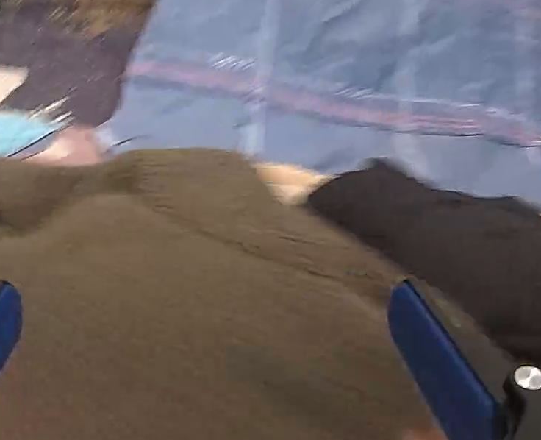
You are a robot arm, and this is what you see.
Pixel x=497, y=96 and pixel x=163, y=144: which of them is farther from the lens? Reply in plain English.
Between pixel x=497, y=96 and pixel x=163, y=144, the object deeper in the scene is pixel x=497, y=96.
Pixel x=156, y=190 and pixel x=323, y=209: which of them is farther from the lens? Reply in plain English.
Between pixel x=156, y=190 and pixel x=323, y=209, the object deeper in the scene is pixel x=323, y=209.
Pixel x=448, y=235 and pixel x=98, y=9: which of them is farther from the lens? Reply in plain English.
Between pixel x=448, y=235 and pixel x=98, y=9, the object deeper in the scene is pixel x=98, y=9.
